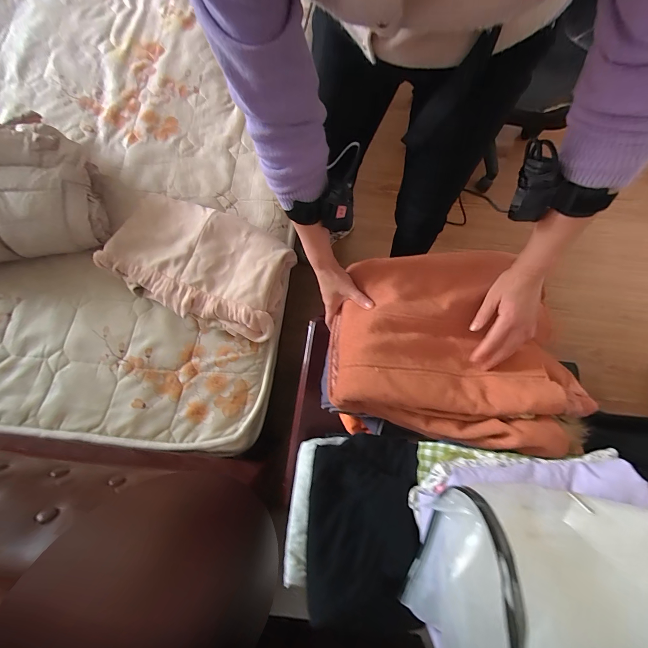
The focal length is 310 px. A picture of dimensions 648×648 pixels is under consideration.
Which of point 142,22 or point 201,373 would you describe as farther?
point 142,22

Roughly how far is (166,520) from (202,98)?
1146mm

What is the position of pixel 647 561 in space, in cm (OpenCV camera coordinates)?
(32.2, 23.6, 31.3)

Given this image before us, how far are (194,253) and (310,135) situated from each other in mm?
454

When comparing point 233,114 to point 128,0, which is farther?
point 128,0

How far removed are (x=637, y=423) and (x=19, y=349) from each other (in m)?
1.348

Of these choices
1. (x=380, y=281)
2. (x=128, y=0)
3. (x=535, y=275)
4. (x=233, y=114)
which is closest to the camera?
(x=535, y=275)

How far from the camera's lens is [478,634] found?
0.326m

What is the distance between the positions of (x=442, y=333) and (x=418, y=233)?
0.327 meters

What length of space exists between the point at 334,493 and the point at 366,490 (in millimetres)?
46

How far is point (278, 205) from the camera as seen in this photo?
84.0cm

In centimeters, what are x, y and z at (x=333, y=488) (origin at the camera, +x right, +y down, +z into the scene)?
(1.4, 23.8, 45.3)

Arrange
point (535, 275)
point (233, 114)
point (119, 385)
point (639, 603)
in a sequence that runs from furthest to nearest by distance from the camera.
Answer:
point (233, 114), point (119, 385), point (535, 275), point (639, 603)

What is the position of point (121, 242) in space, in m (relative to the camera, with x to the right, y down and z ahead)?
(-0.483, -0.196, 0.751)

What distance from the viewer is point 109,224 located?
0.788 m

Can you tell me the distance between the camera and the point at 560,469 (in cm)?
38.6

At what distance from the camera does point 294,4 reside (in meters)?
0.291

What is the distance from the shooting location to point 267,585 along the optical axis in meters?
0.808

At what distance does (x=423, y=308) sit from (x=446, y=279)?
0.078m

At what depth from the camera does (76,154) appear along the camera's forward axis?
2.430ft

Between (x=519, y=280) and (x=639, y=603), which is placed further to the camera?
(x=519, y=280)

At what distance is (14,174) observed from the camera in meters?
0.659

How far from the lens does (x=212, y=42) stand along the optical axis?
302mm
